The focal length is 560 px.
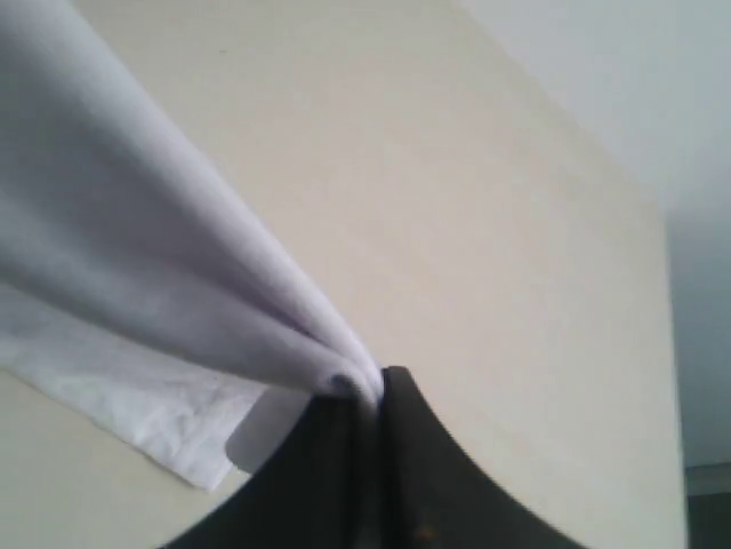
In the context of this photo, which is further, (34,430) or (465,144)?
(465,144)

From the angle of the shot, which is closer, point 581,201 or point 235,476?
point 235,476

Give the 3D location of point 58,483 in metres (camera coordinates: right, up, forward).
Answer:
(-0.116, -0.087, 0.215)

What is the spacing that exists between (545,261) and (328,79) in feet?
0.77

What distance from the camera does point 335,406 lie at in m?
0.10

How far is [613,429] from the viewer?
1.442 ft

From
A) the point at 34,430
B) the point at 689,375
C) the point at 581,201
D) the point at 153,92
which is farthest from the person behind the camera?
the point at 689,375

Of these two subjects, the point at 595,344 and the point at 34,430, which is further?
the point at 595,344

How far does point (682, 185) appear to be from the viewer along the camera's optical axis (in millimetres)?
629

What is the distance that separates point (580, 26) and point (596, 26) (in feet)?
0.05

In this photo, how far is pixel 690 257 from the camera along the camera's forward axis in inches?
27.30

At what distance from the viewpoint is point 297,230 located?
1.107 feet

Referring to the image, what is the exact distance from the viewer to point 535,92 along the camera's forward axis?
0.61 metres

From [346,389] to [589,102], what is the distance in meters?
0.58

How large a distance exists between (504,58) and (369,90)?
0.747 ft

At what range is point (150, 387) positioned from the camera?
0.808 feet

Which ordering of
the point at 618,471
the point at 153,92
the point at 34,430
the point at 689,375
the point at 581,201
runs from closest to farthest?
the point at 34,430
the point at 153,92
the point at 618,471
the point at 581,201
the point at 689,375

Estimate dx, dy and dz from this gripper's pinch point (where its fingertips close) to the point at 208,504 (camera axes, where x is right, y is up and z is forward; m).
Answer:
(-0.068, -0.074, 0.123)

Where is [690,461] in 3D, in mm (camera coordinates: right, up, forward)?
(578, -369, 1005)

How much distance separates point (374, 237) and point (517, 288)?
13.8 centimetres

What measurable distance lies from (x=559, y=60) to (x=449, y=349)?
368 millimetres

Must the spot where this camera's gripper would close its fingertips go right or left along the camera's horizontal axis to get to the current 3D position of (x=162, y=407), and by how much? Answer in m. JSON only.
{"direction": "left", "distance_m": 0.089}

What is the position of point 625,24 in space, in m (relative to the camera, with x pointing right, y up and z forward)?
(0.246, 0.214, 0.534)

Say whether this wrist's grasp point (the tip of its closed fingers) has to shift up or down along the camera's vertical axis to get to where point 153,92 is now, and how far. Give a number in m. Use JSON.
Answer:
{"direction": "up", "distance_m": 0.124}

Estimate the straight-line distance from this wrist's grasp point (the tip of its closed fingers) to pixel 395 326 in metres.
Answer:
0.23

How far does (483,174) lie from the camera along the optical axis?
1.581 ft

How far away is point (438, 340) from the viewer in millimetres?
367
